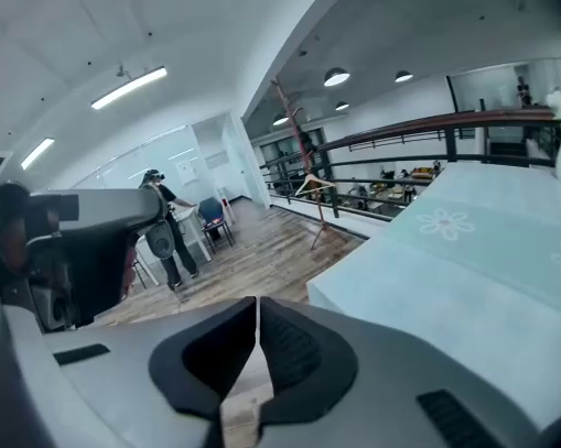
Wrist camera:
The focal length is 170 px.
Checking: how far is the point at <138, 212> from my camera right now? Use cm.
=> 10.4 centimeters.
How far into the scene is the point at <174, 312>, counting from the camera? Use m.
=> 1.449 meters.
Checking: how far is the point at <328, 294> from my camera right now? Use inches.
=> 12.4 inches.
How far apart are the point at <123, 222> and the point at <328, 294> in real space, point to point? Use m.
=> 0.336 meters.
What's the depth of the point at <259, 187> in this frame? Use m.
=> 3.620 meters.
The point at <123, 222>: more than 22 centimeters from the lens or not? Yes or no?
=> No.
